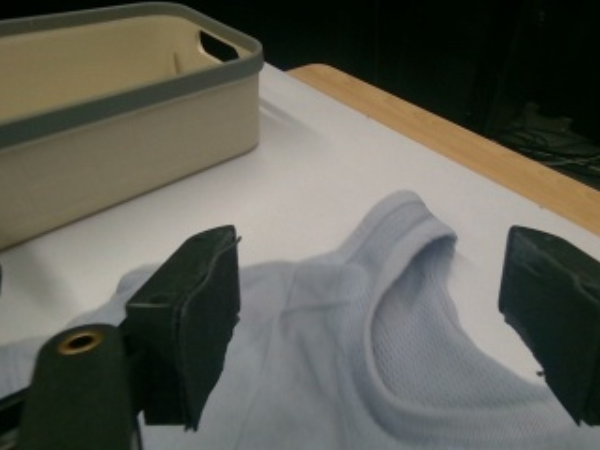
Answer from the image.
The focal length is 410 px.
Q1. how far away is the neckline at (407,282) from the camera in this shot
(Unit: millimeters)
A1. 240 millimeters

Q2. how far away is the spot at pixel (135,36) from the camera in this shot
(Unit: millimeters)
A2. 433 millimeters

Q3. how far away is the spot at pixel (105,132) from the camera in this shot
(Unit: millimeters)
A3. 284 millimeters

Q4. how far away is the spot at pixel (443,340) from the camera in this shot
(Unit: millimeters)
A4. 212 millimeters

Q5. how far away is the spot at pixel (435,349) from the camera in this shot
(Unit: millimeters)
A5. 208 millimeters

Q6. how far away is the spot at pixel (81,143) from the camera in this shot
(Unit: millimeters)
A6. 279 millimeters

